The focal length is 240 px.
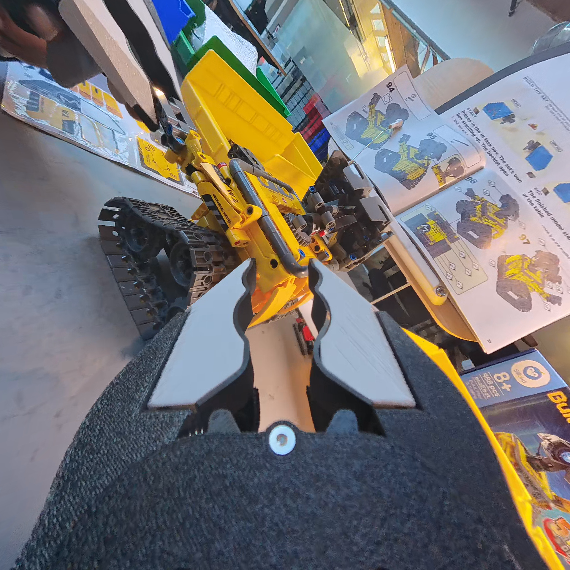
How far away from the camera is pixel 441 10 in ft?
10.773

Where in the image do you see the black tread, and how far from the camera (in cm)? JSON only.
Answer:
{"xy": [145, 246], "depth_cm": 17.4}

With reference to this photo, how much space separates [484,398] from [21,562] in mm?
587

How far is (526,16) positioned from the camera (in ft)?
9.265

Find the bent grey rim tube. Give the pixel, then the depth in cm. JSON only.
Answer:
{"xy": [271, 234], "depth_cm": 14.4}

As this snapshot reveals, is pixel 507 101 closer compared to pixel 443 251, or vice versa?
pixel 443 251

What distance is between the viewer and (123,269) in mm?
186

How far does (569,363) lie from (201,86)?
416.5cm

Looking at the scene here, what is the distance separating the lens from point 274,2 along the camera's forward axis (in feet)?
16.347

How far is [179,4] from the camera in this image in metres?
0.373

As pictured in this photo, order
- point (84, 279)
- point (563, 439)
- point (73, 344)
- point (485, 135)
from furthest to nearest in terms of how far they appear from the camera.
point (563, 439) > point (485, 135) > point (84, 279) > point (73, 344)

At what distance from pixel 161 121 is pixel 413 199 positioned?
0.277 m

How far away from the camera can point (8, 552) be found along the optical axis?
0.305ft

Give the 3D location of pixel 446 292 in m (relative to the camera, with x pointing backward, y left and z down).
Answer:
(-0.269, -0.181, 0.008)

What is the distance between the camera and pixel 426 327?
10.682 ft

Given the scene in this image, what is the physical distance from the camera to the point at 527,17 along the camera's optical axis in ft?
9.238

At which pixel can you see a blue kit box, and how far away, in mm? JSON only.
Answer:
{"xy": [524, 398], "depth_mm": 399}

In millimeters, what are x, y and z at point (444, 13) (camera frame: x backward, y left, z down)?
(-3260, -2179, -3697)

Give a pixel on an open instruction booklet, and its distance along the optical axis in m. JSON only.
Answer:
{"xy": [481, 197], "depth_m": 0.280}

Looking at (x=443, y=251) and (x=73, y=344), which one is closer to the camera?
(x=73, y=344)
